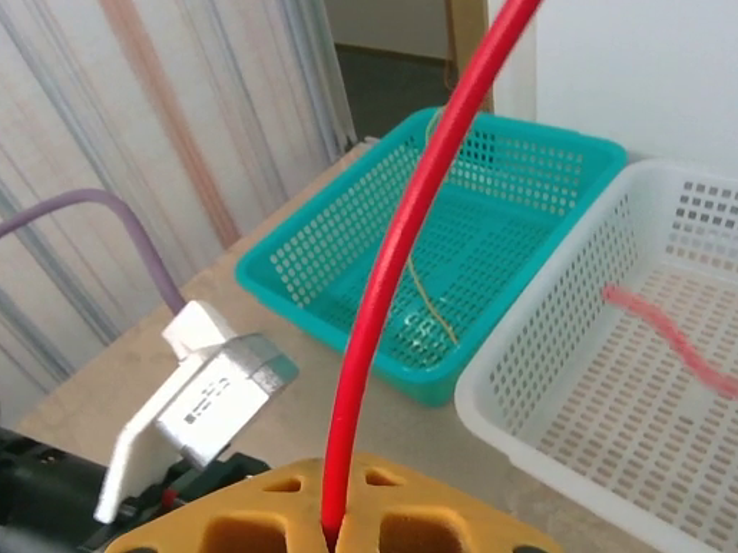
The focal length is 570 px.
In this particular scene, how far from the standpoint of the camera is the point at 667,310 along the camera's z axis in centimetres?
55.3

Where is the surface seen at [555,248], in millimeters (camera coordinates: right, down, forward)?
(162, -24, 504)

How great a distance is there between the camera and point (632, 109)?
67.0cm

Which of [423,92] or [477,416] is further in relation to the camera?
[423,92]

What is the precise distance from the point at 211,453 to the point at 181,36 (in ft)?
2.10

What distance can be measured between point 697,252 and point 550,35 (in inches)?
11.91

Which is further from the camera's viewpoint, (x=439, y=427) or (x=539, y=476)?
(x=439, y=427)

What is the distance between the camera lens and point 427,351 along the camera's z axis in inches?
22.73

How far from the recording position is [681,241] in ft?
1.89

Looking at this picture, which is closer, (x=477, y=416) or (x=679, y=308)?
(x=477, y=416)

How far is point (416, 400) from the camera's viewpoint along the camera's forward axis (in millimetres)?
526

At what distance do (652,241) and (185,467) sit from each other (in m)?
0.52

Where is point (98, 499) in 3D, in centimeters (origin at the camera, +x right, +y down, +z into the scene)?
(-9.7, 8.0, 19.5)

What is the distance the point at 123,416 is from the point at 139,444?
0.47m

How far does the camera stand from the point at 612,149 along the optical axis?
585mm

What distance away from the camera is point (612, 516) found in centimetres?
34.1

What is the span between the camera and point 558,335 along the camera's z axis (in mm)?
504
